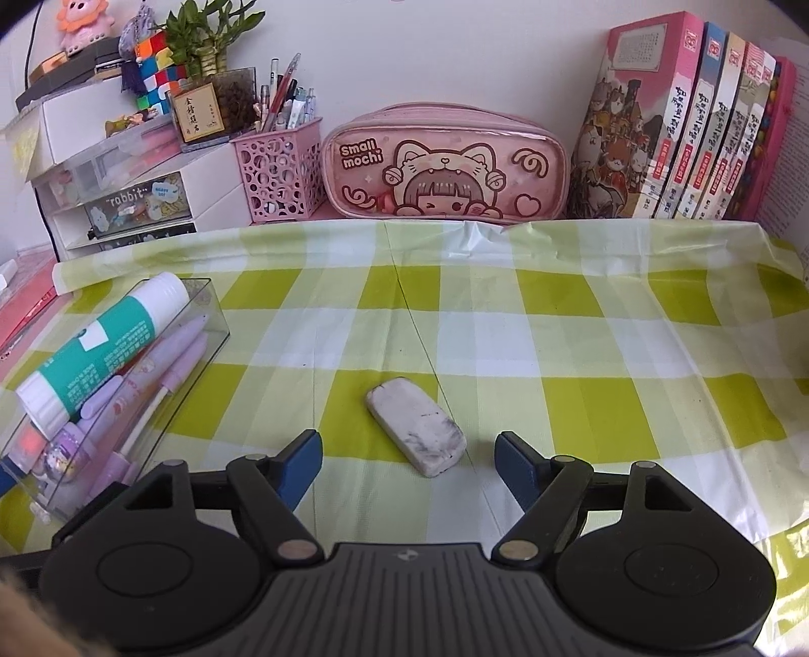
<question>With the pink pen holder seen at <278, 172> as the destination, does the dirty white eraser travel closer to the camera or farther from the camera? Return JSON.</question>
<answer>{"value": "farther"}</answer>
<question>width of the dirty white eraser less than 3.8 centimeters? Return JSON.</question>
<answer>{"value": true}</answer>
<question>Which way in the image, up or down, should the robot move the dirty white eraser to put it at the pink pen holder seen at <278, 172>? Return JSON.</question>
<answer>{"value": "up"}</answer>
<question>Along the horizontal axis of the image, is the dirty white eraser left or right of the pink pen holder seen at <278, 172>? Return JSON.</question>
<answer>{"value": "right"}</answer>
